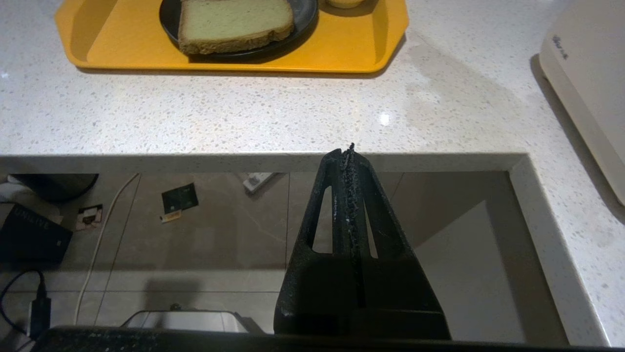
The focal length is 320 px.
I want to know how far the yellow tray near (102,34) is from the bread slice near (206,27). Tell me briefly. That's roughly 16cm.
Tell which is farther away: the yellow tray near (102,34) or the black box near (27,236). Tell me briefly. Farther: the black box
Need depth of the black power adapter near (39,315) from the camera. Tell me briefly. Roughly 104cm from the viewpoint.
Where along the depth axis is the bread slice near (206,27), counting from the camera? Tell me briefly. The bread slice near (206,27) sits about 38cm away.
